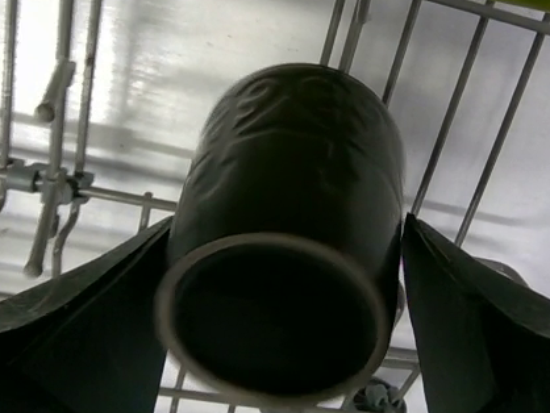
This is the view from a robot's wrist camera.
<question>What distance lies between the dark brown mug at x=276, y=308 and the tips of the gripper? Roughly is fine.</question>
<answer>4 centimeters</answer>
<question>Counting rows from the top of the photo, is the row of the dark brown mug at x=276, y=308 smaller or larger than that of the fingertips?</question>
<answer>larger</answer>
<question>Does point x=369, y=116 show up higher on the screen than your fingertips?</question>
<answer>yes</answer>
